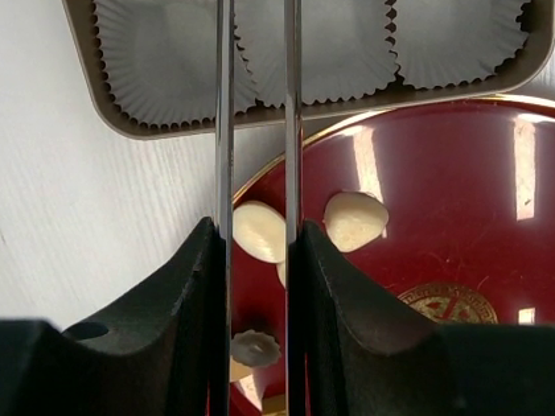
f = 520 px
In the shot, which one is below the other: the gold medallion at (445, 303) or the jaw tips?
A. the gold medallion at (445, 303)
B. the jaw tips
A. the gold medallion at (445, 303)

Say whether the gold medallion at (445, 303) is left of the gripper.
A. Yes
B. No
B. No

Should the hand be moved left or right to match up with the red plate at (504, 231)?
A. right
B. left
A. right

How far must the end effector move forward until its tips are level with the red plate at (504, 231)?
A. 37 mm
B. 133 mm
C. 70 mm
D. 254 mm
C. 70 mm

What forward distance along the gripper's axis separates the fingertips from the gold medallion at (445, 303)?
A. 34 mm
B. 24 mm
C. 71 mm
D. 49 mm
D. 49 mm

